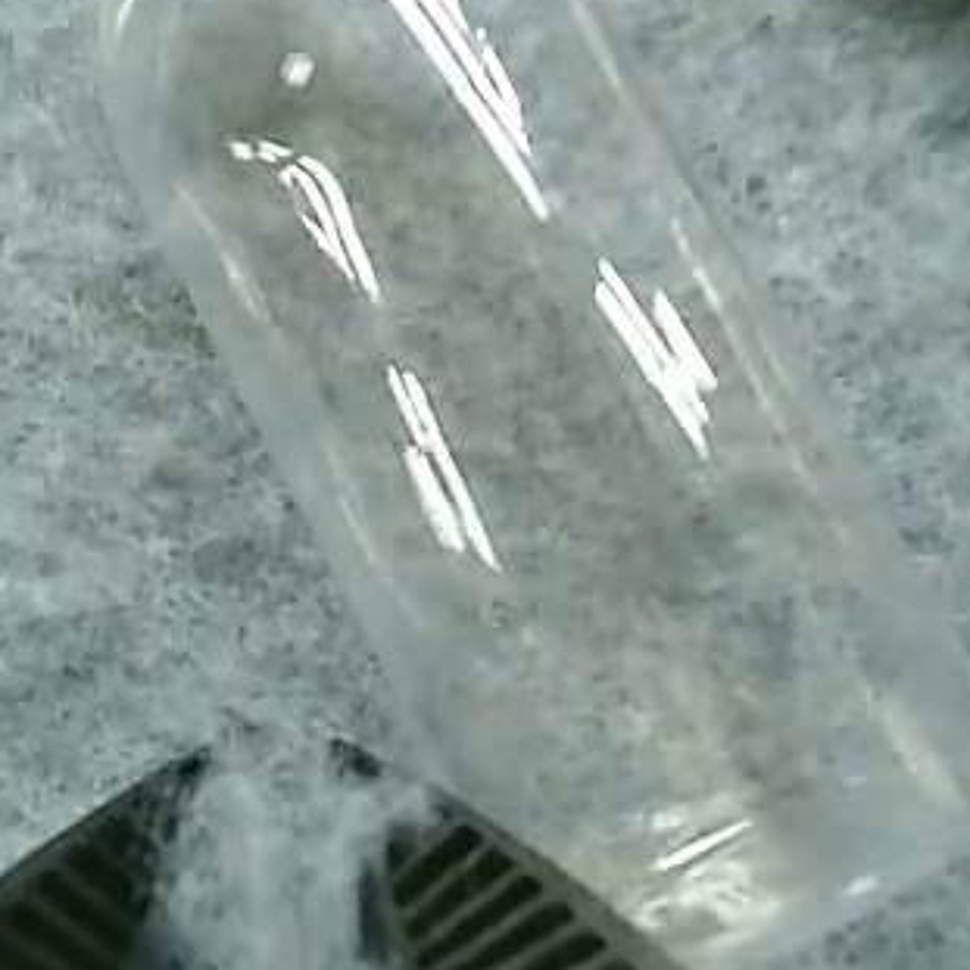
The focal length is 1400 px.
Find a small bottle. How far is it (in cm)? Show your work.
Position in the image: (653, 631)
Opposite edges: (296, 498), (725, 249)
Span in the image = √((725 − 296)² + (498 − 249)²) = 496 px
Physical span ≈ 5.0 cm
Depth = focal length × physical span ÷ span in the image = 1400 × 5.0 ÷ 496 = 14.1 cm
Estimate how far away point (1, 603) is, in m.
0.142
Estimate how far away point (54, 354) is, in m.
0.144
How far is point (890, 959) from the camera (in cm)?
13.3
